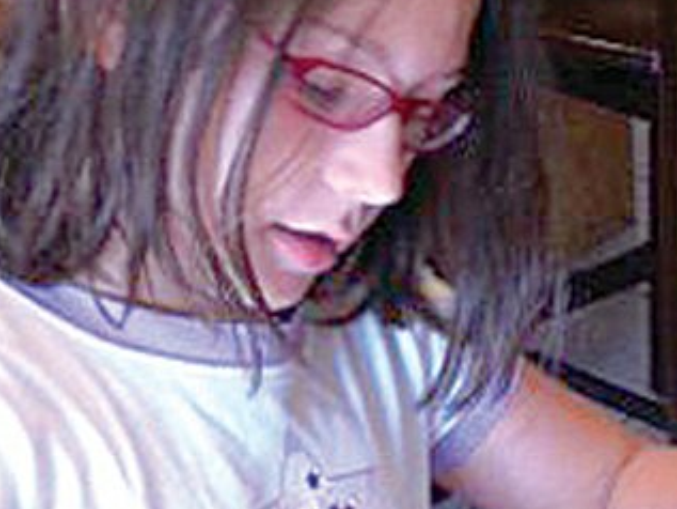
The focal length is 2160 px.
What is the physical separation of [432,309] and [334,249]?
0.52 ft

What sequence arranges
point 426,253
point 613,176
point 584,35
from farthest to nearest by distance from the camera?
point 613,176
point 584,35
point 426,253

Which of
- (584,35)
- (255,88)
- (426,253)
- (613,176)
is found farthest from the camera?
(613,176)

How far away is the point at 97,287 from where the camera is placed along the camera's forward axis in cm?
99

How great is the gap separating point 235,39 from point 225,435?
0.68 feet

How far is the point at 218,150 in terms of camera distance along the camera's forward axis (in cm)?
92

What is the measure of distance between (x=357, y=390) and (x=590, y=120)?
181 cm

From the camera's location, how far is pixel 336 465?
1054 mm

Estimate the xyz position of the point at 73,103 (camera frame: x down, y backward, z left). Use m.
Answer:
(-0.06, -0.96, 0.11)

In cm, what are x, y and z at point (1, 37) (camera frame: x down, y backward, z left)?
(-10, -102, 15)

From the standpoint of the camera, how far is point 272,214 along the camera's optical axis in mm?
941

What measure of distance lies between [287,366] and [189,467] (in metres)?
0.09

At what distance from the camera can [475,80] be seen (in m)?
1.03

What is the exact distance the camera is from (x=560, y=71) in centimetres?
206

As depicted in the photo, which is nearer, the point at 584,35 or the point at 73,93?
the point at 73,93

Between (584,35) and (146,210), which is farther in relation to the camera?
(584,35)

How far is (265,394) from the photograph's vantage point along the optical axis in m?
1.03

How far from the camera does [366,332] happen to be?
1.11 metres

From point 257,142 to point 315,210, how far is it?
0.05 meters

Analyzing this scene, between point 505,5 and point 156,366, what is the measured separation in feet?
0.76

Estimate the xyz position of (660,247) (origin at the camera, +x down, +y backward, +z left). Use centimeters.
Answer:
(-1, -204, -31)

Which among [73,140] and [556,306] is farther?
[556,306]

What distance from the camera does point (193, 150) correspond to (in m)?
0.92
